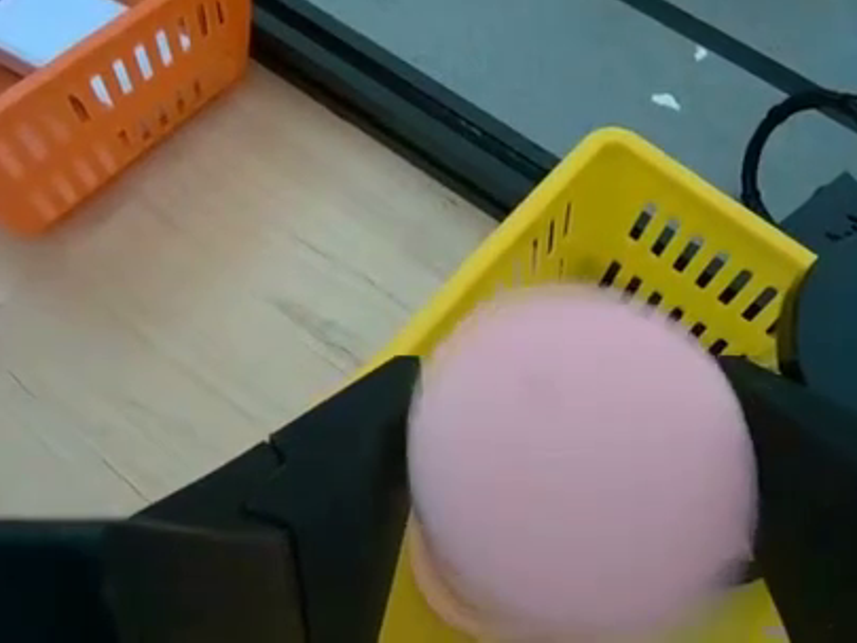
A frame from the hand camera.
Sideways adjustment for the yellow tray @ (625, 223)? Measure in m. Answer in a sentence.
For the fingers to line up with the yellow tray @ (625, 223), the hand should shift 0.021 meters right.
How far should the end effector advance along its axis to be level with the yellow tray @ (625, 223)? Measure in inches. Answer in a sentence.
For the fingertips to be even with the yellow tray @ (625, 223), the arm must advance 2.8 inches.
